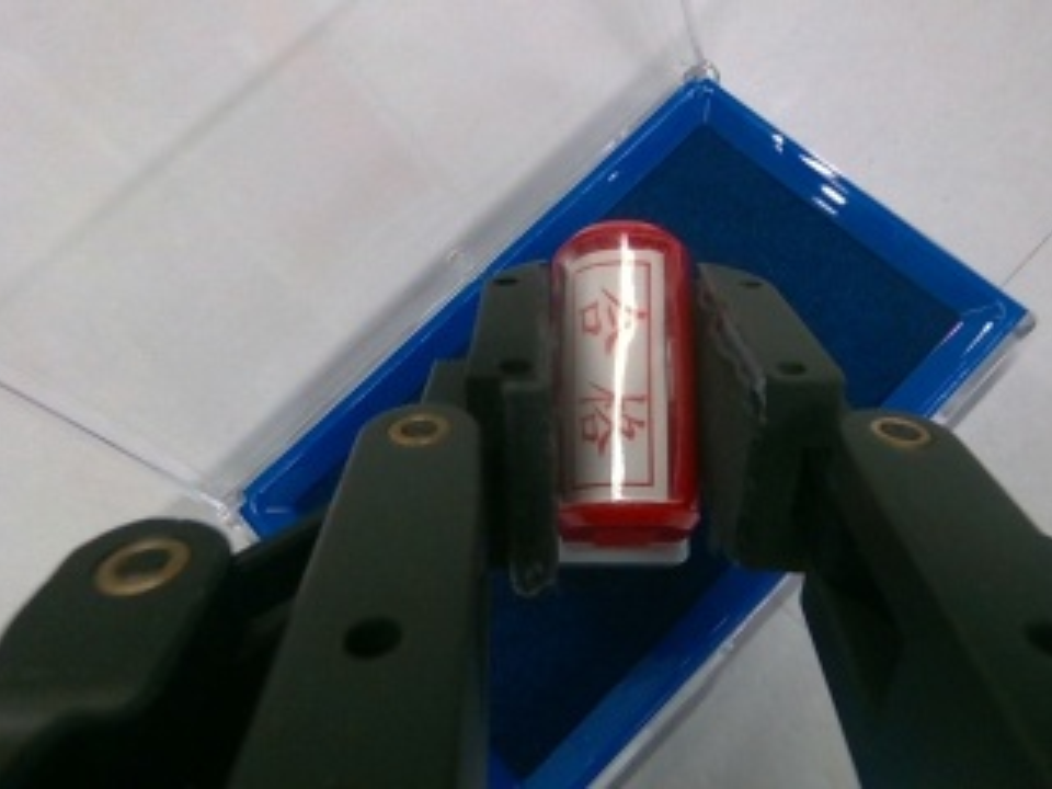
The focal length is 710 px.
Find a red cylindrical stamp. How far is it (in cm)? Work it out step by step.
Position in the image: (622, 284)
Opposite edges: (620, 221), (630, 547)
Size in pixels = sqrt((630 - 620)^2 + (547 - 221)^2) = 326 px
Physical size: about 4.9 cm
Depth = focal length * physical size / size in pixels = 710 * 4.9 / 326 = 10.7 cm
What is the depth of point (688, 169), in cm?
15.0
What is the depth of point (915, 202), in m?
0.156
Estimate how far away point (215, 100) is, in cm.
18.6
